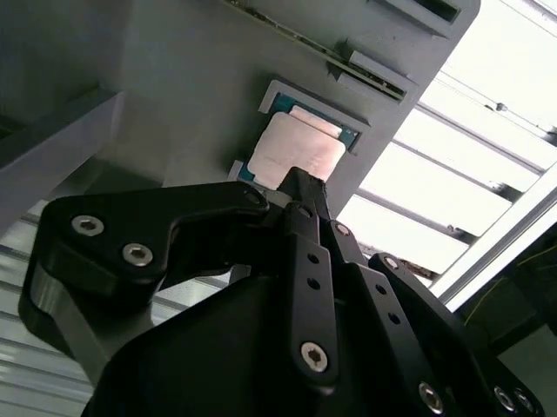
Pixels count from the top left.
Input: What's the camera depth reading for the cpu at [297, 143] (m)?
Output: 0.180
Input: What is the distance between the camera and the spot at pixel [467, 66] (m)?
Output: 0.178
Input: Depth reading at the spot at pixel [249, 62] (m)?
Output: 0.172
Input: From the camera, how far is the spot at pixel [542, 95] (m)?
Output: 0.186
